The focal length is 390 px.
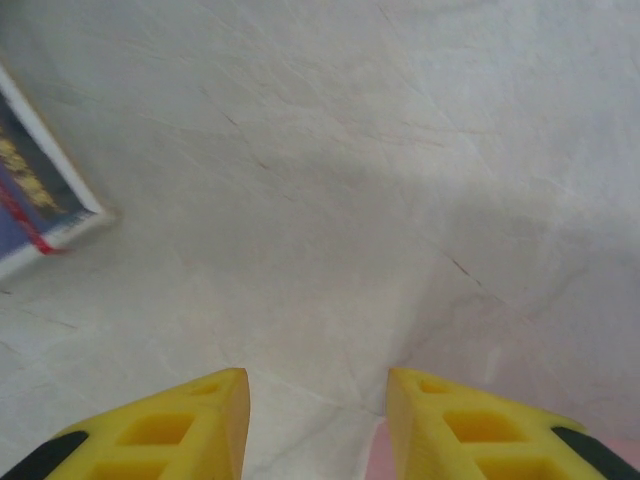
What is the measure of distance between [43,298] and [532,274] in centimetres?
19.0

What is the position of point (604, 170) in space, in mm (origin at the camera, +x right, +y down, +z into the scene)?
(140, -34, 187)

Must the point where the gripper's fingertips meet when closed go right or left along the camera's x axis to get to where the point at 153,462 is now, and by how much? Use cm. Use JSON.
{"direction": "left", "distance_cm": 2.4}

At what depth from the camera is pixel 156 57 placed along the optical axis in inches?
5.16

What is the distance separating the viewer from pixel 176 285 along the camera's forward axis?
133 millimetres

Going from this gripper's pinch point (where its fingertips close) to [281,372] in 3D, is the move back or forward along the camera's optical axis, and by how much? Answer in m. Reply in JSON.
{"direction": "forward", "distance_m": 0.050}

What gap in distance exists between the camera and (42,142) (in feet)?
0.347

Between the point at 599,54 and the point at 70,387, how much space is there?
10.31 inches

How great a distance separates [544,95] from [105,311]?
20.1 centimetres

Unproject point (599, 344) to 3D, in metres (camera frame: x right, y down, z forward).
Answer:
(0.136, 0.049, 0.185)

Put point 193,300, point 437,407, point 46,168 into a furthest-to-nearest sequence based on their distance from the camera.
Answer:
point 193,300 → point 46,168 → point 437,407

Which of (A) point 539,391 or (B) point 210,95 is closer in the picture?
(B) point 210,95

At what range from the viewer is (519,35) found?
17.4 cm

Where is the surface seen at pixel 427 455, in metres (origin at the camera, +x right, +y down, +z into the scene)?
(0.018, 0.035, 0.063)

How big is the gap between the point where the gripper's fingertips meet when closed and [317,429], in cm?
6.4

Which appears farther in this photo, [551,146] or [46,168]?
[551,146]

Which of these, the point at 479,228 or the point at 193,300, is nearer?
the point at 193,300

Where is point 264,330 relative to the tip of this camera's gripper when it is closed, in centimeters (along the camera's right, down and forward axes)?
(-1.9, -0.3, 4.8)

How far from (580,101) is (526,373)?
0.423 feet

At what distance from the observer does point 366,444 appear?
15.1cm

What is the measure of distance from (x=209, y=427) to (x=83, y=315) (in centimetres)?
8.3

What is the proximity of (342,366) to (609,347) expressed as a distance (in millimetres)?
137

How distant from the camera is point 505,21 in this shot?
172 mm

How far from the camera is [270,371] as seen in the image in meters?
0.141

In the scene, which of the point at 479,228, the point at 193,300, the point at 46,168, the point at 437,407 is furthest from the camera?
the point at 479,228

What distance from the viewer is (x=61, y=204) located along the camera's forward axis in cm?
10.7

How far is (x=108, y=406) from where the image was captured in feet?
0.415
